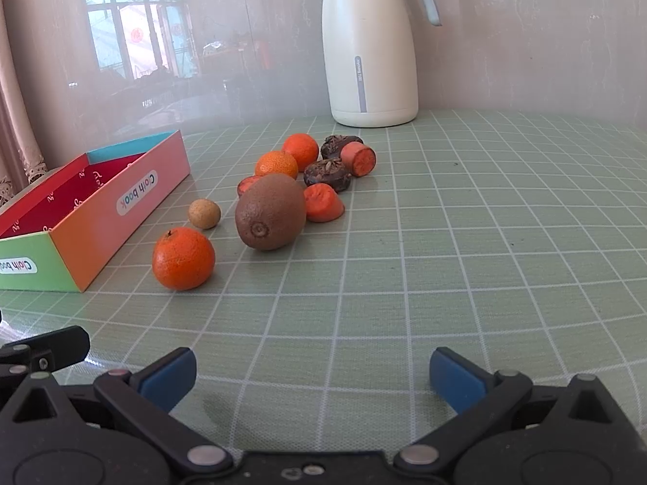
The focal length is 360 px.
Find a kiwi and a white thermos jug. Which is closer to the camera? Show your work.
Kiwi: at (270, 216), depth ≈ 22.4 cm
White thermos jug: at (367, 32), depth ≈ 38.8 cm
Comparison: 22.4 < 38.8
Closer: kiwi
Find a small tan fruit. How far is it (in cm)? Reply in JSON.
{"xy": [202, 211], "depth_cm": 27.8}
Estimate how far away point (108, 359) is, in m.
0.179
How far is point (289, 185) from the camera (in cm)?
23.7
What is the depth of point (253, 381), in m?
0.161
